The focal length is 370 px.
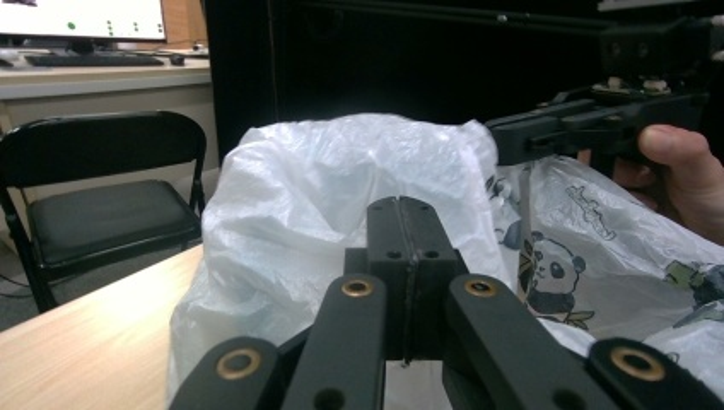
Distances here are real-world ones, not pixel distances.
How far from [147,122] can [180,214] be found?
0.34 metres

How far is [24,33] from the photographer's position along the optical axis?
4.536 ft

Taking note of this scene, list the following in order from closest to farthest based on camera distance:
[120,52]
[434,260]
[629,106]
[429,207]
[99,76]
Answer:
[434,260], [429,207], [629,106], [99,76], [120,52]

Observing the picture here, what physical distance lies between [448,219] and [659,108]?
159 mm

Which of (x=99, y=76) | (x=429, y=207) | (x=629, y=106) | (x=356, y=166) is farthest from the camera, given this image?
(x=99, y=76)

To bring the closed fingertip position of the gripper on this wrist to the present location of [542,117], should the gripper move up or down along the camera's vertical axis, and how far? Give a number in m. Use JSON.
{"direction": "up", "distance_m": 0.062}

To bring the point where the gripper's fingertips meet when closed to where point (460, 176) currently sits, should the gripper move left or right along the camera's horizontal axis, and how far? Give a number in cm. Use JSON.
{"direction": "right", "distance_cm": 3.3}

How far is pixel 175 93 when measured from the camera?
5.287 feet

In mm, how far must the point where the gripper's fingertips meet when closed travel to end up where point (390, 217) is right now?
7

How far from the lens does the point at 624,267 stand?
192 mm

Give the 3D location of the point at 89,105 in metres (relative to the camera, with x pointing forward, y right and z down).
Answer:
(1.358, -1.008, -0.371)

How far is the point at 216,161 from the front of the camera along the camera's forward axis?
189.5 cm

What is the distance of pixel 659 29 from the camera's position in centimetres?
20.5

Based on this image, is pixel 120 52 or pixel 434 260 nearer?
pixel 434 260

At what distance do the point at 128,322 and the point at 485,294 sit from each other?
51.2cm

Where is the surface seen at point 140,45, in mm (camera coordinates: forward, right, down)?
(1734, -1044, -755)

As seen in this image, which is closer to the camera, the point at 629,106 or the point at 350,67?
the point at 629,106

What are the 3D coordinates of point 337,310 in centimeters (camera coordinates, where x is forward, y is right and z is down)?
(6.7, -0.5, 1.9)

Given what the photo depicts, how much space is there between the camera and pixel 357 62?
1447mm

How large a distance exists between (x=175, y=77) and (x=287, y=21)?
1.759 feet

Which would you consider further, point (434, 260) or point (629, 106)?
point (629, 106)

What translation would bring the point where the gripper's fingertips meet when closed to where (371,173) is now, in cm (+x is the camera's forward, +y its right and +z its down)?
(4.7, -0.6, -2.1)

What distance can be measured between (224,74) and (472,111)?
1.03m

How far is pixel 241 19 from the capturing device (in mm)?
1477

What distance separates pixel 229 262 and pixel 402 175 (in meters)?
0.08

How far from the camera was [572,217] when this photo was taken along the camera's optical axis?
210mm

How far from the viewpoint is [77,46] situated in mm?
1515
